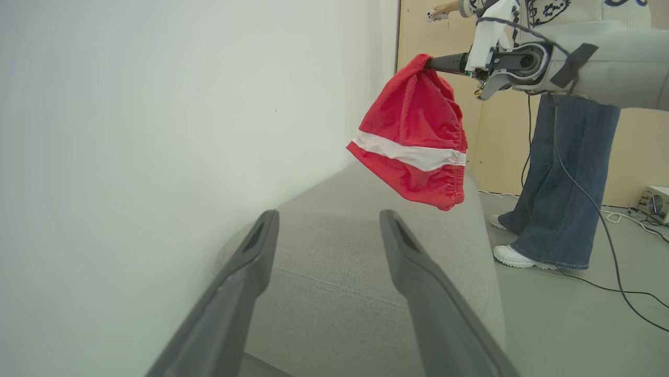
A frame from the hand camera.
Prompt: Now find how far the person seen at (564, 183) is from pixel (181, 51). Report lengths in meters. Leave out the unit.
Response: 1.110

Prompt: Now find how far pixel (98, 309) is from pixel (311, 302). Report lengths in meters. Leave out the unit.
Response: 0.341

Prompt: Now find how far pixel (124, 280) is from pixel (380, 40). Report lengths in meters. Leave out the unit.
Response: 1.409

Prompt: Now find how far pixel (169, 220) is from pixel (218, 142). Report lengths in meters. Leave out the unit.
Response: 0.183

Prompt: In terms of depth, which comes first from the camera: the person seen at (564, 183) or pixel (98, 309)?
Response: pixel (98, 309)

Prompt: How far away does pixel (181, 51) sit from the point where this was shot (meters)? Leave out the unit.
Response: 0.436

